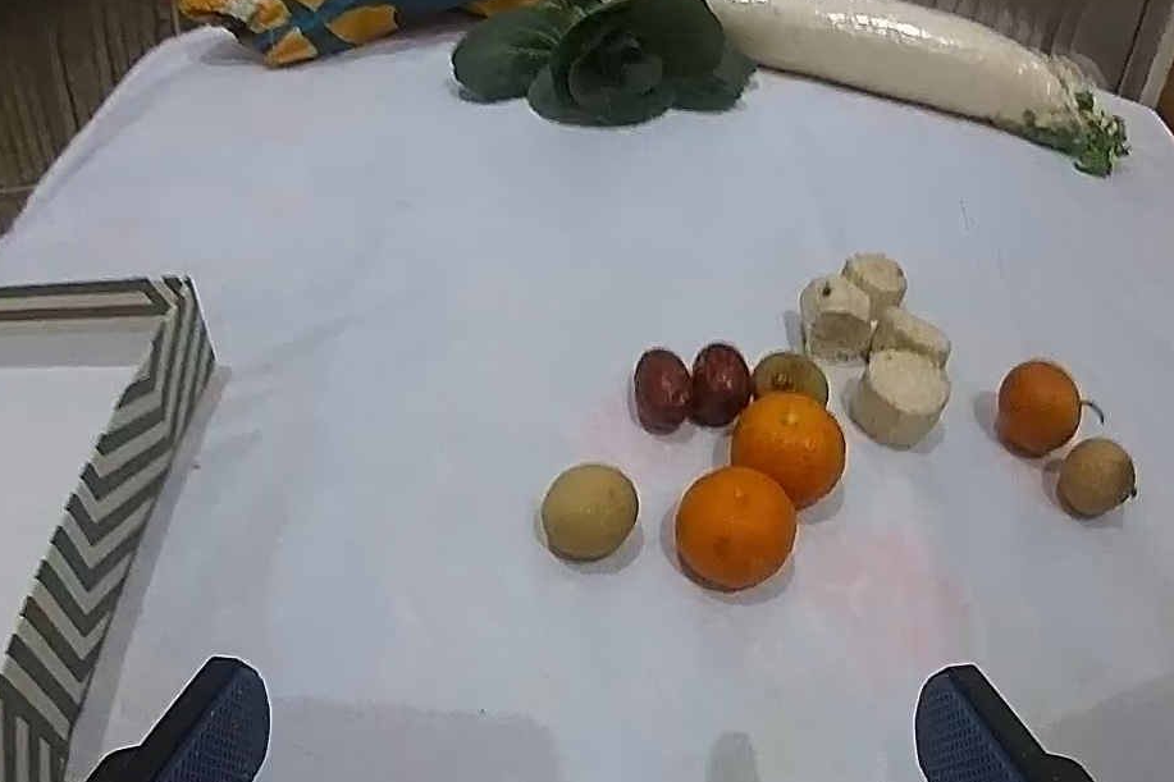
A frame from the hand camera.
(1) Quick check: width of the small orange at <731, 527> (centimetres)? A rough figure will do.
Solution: Roughly 3 centimetres.
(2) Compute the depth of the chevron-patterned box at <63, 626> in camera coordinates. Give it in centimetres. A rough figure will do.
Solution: 16 centimetres, roughly.
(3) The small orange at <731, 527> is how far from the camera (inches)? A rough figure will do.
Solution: It's about 8 inches away.
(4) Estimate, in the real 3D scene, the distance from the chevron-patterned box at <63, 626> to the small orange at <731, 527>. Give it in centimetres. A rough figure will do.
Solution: Somewhere around 17 centimetres.
